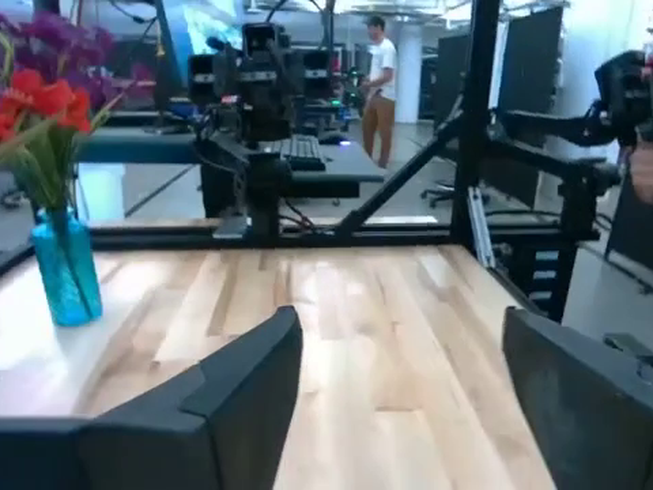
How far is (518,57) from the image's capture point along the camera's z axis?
3.758 metres

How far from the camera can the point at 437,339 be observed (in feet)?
1.640

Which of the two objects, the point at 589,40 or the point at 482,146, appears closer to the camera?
the point at 482,146

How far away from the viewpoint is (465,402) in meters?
0.401

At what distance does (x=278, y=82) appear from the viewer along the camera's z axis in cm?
59.9

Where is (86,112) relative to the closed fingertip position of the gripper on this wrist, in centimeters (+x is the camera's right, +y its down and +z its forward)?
(-20.7, -12.4, 25.4)

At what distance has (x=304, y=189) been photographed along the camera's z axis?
1.061m

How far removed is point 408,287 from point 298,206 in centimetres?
52.2

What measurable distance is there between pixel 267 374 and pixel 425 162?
28.39 inches

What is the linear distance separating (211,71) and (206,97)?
0.036 m

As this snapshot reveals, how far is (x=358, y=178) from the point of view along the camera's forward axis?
1074 millimetres

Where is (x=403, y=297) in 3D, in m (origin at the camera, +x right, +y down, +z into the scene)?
(0.107, 0.072, 0.601)

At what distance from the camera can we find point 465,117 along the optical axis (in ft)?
2.392

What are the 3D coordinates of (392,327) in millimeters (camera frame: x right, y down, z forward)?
(81, 99, 528)

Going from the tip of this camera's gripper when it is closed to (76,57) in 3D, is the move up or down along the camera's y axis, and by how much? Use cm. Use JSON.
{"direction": "up", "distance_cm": 20.5}

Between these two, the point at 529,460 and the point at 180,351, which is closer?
the point at 529,460

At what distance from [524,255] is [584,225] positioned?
0.423 feet

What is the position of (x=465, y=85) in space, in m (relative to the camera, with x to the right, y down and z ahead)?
(0.231, -0.264, 0.711)

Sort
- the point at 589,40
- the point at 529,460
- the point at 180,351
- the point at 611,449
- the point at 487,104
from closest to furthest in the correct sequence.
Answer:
the point at 611,449 → the point at 529,460 → the point at 180,351 → the point at 487,104 → the point at 589,40

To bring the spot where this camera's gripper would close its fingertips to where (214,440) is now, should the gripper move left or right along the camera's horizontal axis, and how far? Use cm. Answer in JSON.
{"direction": "left", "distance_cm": 3.5}

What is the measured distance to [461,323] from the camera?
53.5 centimetres

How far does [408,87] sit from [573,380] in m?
4.951

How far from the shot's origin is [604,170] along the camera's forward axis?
2.490 ft

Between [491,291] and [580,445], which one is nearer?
[580,445]

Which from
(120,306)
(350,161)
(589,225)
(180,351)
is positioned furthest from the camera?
(350,161)

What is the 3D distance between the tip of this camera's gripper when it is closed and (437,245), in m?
0.714

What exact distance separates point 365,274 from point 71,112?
0.434 m
